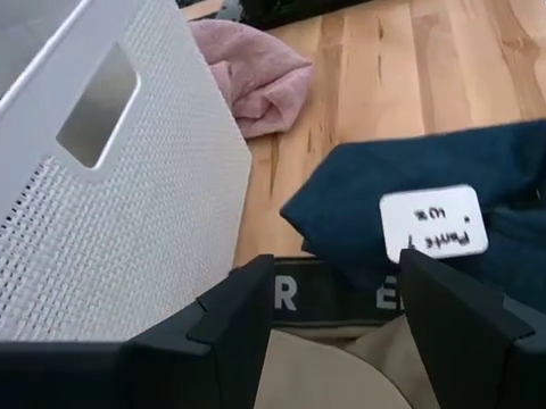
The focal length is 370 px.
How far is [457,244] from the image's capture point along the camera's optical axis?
0.179 metres

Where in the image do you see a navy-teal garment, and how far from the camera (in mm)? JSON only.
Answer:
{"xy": [529, 216], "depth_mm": 168}

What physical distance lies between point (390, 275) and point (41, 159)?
7.33 inches

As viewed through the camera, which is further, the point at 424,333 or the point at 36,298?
the point at 36,298

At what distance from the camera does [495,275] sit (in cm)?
17.3

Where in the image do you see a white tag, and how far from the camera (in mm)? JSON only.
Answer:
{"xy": [436, 223], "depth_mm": 185}

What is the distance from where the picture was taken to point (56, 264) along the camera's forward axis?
0.172 meters

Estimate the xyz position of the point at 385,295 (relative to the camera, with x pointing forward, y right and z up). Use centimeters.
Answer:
(22.0, 6.9, -5.6)

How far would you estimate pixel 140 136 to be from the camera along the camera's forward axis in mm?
237

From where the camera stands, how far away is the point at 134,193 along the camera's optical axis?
0.227 meters

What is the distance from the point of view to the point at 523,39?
36.4cm

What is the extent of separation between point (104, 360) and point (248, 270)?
56 millimetres

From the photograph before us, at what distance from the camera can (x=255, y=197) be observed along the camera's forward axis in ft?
1.259

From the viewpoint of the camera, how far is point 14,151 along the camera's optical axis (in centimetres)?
15.8

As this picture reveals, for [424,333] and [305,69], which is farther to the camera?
[305,69]

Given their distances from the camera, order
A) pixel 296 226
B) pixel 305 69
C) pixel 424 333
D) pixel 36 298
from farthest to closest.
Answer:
pixel 305 69, pixel 296 226, pixel 36 298, pixel 424 333

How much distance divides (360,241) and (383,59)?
0.311m

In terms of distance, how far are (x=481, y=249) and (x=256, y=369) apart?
13.9 cm

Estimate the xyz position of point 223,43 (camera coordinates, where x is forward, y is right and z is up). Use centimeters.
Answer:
(45.7, -5.9, 19.6)
